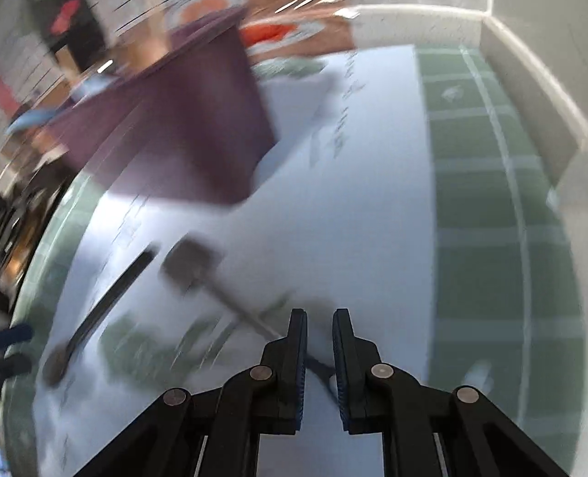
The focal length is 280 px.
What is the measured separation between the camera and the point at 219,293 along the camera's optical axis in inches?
5.99

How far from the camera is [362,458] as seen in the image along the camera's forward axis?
9.1 cm

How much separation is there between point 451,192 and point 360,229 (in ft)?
0.185

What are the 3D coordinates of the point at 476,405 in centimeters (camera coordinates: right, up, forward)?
(5.3, -5.0, 6.0)

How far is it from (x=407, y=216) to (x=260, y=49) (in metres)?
0.257

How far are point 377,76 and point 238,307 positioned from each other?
21.3 centimetres

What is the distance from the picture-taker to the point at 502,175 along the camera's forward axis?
124 mm

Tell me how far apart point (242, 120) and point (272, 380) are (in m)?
0.142

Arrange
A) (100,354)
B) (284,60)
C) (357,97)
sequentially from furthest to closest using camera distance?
(284,60)
(357,97)
(100,354)

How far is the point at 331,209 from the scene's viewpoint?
158 mm

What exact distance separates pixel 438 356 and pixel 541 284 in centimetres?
6.3

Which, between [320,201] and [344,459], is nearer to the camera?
[344,459]

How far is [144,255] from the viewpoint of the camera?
0.184 meters

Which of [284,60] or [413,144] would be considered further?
[284,60]

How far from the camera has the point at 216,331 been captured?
14.1 cm

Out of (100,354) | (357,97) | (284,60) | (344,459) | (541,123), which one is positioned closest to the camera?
(344,459)

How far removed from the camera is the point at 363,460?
0.297ft

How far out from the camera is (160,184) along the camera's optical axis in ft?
0.580

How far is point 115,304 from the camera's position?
17.2cm

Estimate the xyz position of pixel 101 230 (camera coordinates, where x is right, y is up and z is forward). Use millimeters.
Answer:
(-179, 9, 218)

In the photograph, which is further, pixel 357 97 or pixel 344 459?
pixel 357 97

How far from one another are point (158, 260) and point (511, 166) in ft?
0.762

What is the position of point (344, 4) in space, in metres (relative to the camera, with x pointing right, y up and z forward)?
(0.044, 0.235, 0.206)
